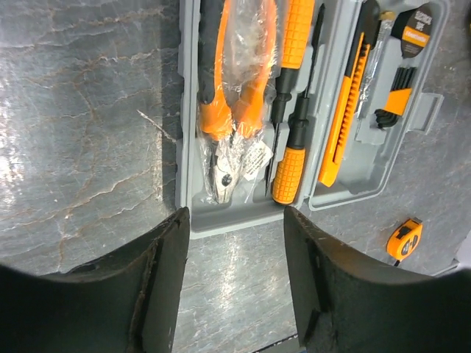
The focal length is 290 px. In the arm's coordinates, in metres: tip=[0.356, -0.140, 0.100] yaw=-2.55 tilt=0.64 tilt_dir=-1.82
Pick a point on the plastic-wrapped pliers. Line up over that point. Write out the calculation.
Plastic-wrapped pliers: pixel (228, 132)
Going straight down, the gripper lands at: (191, 170)
Offset right in the picture ≈ 0.028 m
Offset up in the picture ≈ 0.023 m
Picture right, in the arm's axes = (cos(yaw), sin(yaw)) = (cos(-2.55), sin(-2.55)) = (-0.830, -0.558)
Picture up, in the arm's axes = (-sin(yaw), cos(yaw)) = (0.558, -0.830)
Move = offset right * picture right + offset up * picture up = 0.028 * (-0.830, -0.558) + 0.023 * (0.558, -0.830) = (-0.010, -0.035) m
New position = tip + move = (0.356, -0.140) + (-0.010, -0.035) = (0.346, -0.175) m
Distance to move = sqrt((-0.010)^2 + (-0.035)^2) = 0.036 m
Lined up to begin with (within 0.02 m)? 0.036 >= 0.02, so no
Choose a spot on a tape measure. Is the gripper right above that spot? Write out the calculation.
Tape measure: pixel (405, 239)
Going straight down, the gripper lands at: (191, 170)
Offset right in the picture ≈ 0.341 m
Offset up in the picture ≈ -0.200 m
Picture right, in the arm's axes = (cos(yaw), sin(yaw)) = (cos(-2.55), sin(-2.55)) = (-0.830, -0.558)
Picture up, in the arm's axes = (-sin(yaw), cos(yaw)) = (0.558, -0.830)
Move = offset right * picture right + offset up * picture up = 0.341 * (-0.830, -0.558) + (-0.200) * (0.558, -0.830) = (-0.395, -0.024) m
New position = tip + move = (0.356, -0.140) + (-0.395, -0.024) = (-0.039, -0.164) m
Distance to move = sqrt((-0.395)^2 + (-0.024)^2) = 0.396 m
Lined up (within 0.02 m)? 0.396 >= 0.02, so no
